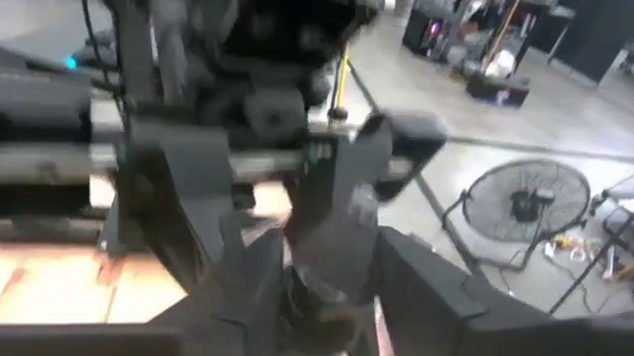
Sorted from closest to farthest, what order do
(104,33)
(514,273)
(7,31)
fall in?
(104,33) < (514,273) < (7,31)

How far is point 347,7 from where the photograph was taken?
0.128m

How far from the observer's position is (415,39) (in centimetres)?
493.0

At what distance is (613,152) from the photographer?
363.7 centimetres

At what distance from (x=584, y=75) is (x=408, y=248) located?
6246mm

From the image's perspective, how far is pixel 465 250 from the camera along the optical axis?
2.084 meters

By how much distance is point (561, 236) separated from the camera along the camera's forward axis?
2.368m

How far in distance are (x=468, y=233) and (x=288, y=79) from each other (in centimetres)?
224.2

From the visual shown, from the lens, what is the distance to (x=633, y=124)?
439.9 centimetres

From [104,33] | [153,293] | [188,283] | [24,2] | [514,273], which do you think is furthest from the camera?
[24,2]

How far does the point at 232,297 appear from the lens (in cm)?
6.5

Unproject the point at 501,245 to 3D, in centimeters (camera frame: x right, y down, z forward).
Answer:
(100.5, 37.2, 217.1)

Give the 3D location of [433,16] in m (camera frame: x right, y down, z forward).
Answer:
(1.396, -1.958, 4.730)

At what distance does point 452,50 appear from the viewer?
4893 mm

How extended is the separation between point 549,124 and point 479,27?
1.664m

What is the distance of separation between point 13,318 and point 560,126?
14.777 feet

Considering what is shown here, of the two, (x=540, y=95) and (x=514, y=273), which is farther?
(x=540, y=95)

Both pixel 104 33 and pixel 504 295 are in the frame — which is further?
pixel 104 33

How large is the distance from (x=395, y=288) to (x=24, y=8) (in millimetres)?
4612

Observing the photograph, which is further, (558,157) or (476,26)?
(476,26)

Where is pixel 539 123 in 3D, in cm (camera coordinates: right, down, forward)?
(216.3, -53.6, 387.9)

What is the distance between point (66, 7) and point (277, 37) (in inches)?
183.23

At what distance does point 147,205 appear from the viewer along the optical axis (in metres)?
0.128
